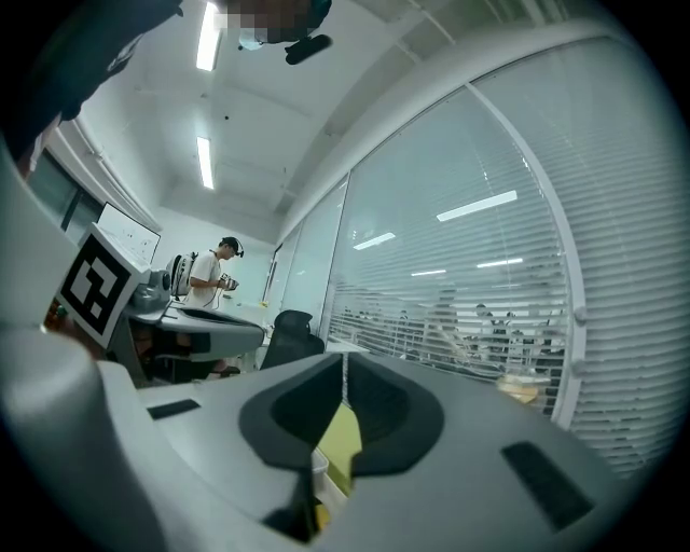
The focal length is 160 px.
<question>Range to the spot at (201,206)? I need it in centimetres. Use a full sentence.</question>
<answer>The spot at (201,206) lies at roughly 273.7 centimetres from the camera.</answer>
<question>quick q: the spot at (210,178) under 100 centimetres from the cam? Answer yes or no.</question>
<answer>no</answer>
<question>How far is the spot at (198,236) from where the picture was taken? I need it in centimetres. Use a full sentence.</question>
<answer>The depth of the spot at (198,236) is 270.0 centimetres.</answer>
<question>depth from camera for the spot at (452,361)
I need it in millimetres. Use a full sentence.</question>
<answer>Relative to the camera, the spot at (452,361) sits at a depth of 374 millimetres.</answer>
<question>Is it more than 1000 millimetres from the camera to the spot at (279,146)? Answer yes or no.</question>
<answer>yes</answer>
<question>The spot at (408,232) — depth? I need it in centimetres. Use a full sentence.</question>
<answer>Along the camera's viewing axis, the spot at (408,232) is 63.6 centimetres out.</answer>
